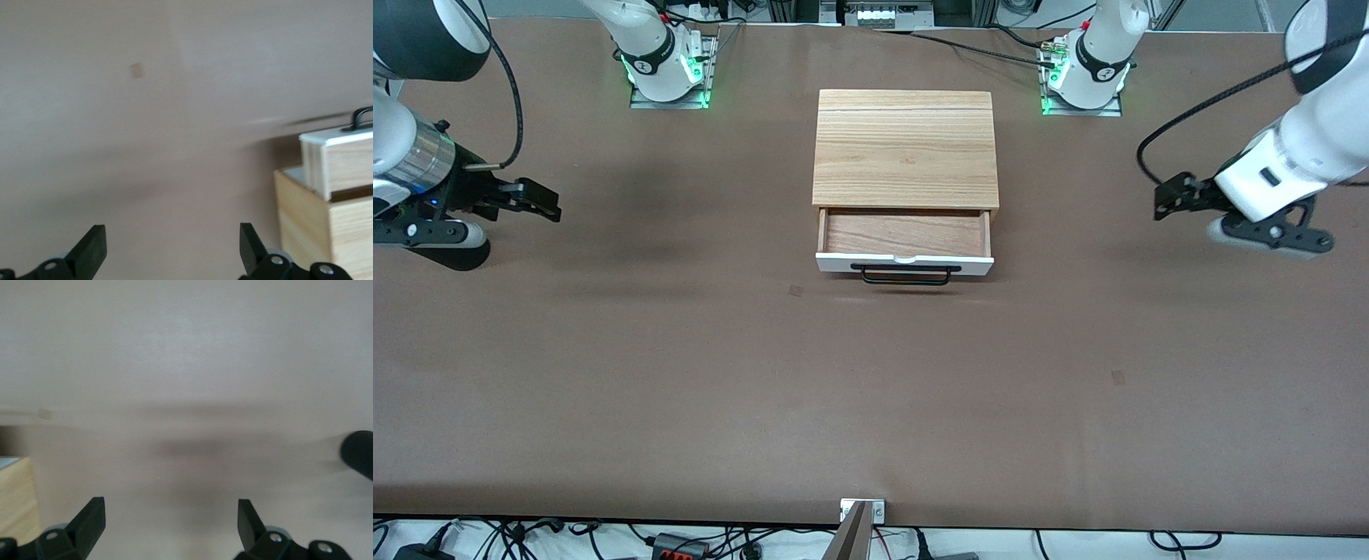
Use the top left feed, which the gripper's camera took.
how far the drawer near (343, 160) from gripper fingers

about 0.383 metres

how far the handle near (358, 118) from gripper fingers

about 0.382 metres

